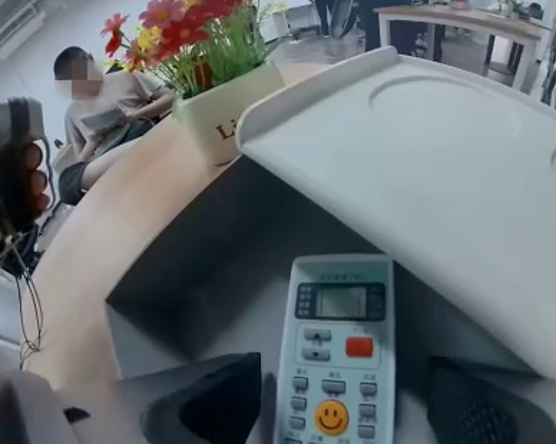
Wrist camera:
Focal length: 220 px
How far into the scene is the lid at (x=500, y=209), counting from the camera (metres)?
0.045 metres
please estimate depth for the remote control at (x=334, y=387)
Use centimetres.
6.8 centimetres
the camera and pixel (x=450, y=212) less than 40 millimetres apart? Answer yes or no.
No
